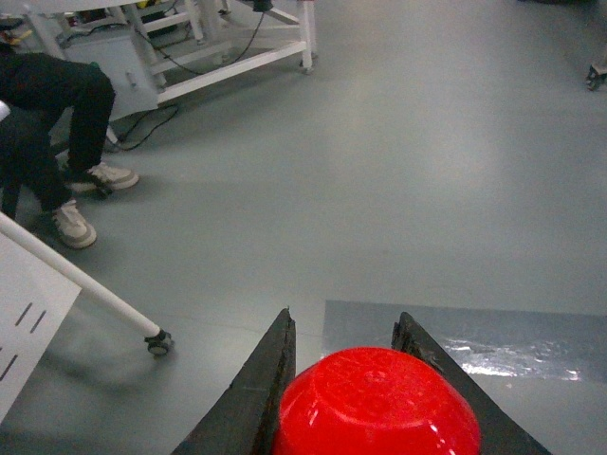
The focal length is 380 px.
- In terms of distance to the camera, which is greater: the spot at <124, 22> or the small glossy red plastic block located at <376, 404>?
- The spot at <124, 22> is deeper.
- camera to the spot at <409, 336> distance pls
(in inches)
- Depth: 4 in.
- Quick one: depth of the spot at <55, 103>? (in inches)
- I'd say 50 in.
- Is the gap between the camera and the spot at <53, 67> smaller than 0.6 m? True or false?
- false
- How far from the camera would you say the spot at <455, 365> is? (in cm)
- Its depth is about 7 cm.
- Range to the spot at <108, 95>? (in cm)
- Estimated at 133 cm.
